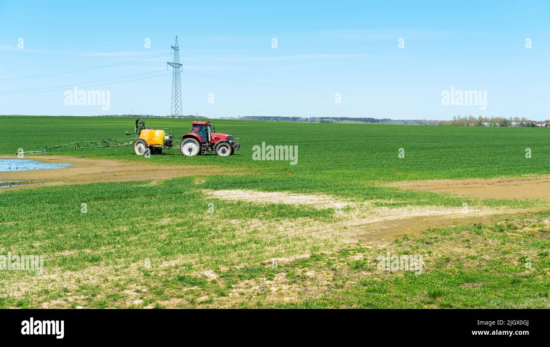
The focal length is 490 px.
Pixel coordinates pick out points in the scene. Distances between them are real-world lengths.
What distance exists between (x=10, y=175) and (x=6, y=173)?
0.73 meters

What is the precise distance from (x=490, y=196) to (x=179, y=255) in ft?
46.1

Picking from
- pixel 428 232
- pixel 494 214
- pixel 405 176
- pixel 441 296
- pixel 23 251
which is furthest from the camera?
pixel 405 176

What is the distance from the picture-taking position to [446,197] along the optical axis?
19891 millimetres

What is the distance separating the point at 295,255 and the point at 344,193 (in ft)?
30.7

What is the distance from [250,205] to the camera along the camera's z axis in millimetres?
17875

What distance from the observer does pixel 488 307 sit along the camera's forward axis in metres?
8.09

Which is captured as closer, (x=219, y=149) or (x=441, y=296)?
(x=441, y=296)

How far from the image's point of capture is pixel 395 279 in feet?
32.0

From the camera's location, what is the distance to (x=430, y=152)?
45000 millimetres

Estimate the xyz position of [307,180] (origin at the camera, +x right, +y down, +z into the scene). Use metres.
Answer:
(1.65, 0.34, 24.84)

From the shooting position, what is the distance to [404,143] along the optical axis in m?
58.5

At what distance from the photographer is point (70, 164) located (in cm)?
3328

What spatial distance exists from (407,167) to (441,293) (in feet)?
77.4

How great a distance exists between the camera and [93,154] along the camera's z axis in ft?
130

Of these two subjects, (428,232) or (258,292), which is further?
(428,232)

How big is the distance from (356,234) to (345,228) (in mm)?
761

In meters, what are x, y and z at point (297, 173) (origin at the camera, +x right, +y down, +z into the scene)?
(1.29, 0.02, 28.05)

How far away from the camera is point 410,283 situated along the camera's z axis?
946cm

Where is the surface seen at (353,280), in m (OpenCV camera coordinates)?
(1.58, 2.13, 9.84)

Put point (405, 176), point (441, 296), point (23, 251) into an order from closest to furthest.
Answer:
point (441, 296)
point (23, 251)
point (405, 176)

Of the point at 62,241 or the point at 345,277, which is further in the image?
the point at 62,241

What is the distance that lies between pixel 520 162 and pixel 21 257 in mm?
33131
